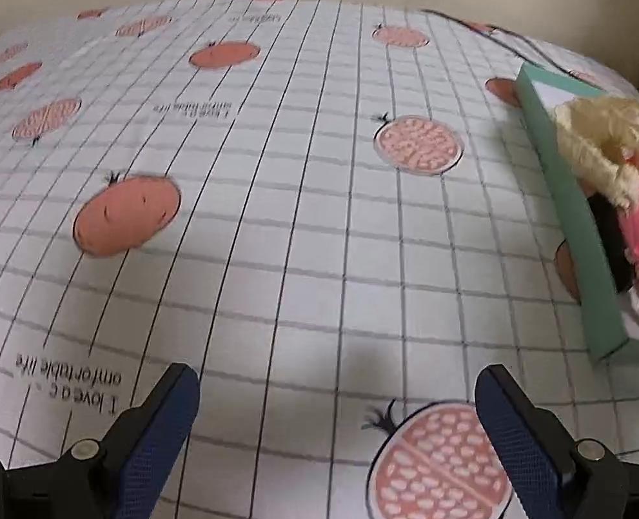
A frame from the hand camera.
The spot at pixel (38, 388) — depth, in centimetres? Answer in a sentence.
Looking through the camera, the spot at pixel (38, 388) is about 14.7 cm away.

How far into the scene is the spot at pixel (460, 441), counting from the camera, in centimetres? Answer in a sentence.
The spot at pixel (460, 441) appears at a camera distance of 14.6 cm.

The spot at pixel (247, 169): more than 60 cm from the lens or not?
No

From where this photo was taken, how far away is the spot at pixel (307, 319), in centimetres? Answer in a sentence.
From where the picture was taken, the spot at pixel (307, 319) is about 18.0 cm away.

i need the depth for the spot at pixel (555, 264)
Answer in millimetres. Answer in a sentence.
From the lens, the spot at pixel (555, 264) is about 207 mm away.

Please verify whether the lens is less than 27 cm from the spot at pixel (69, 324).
Yes

